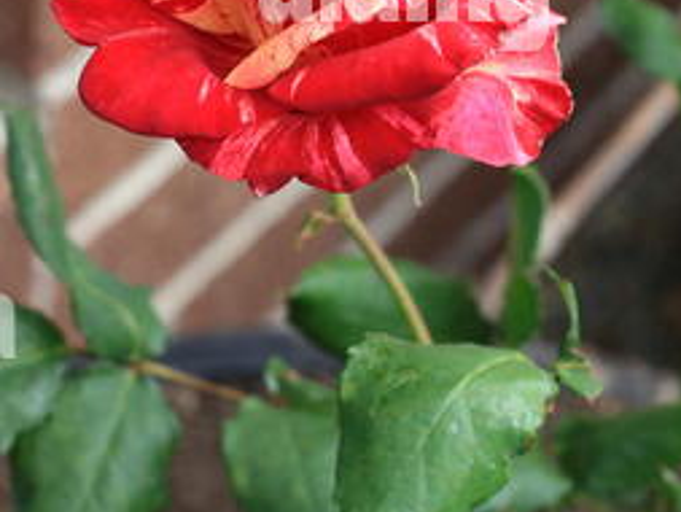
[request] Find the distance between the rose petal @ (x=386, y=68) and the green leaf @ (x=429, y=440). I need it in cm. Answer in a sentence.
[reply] Measured in 3D, the distance from the rose petal @ (x=386, y=68) to the green leaf @ (x=429, y=440) is 9.8 centimeters.
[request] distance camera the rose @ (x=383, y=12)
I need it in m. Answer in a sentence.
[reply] In camera coordinates, the rose @ (x=383, y=12) has a depth of 0.606 meters.
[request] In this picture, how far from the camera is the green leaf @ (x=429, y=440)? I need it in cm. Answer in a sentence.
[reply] The estimated depth of the green leaf @ (x=429, y=440) from the camera is 66.7 centimeters.
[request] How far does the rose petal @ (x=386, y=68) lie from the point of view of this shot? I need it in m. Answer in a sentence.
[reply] Along the camera's viewing axis, the rose petal @ (x=386, y=68) is 0.602 meters out.
